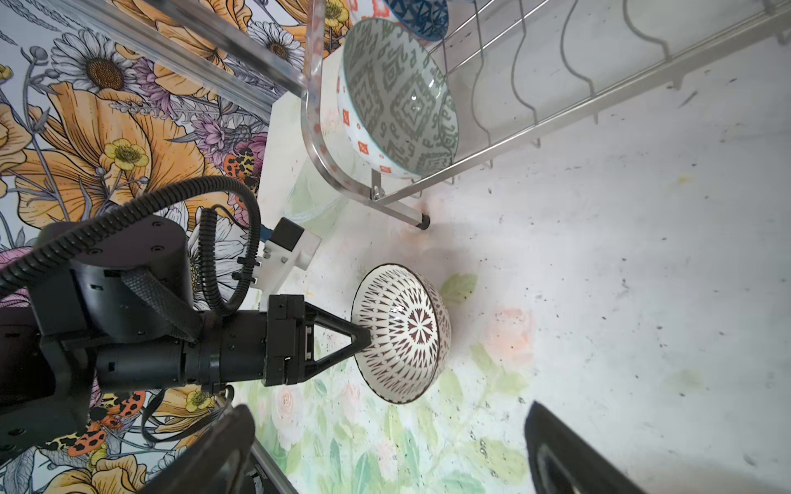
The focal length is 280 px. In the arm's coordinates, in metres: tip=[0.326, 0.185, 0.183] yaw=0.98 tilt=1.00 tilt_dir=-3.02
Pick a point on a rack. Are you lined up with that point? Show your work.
Rack: at (660, 40)
Spot straight below the gripper: (542, 368)
Gap right in the image ≈ 0.100 m
Gap up in the image ≈ 0.209 m
Image right, in the arm's axes = (cos(yaw), sin(yaw)) = (cos(0.98), sin(0.98)) = (0.557, 0.830)
Image up, in the arm's axes = (-sin(yaw), cos(yaw)) = (-0.830, 0.557)
Move = gap right * image right + gap up * image up = 0.100 * (0.557, 0.830) + 0.209 * (-0.830, 0.557) = (-0.118, 0.199) m
Goal = tip + move = (0.326, 0.185) + (-0.118, 0.199) = (0.208, 0.384) m
Length of the move = sqrt((-0.118)^2 + 0.199^2) = 0.231 m
Lined up (within 0.02 m)? 0.231 >= 0.02, so no
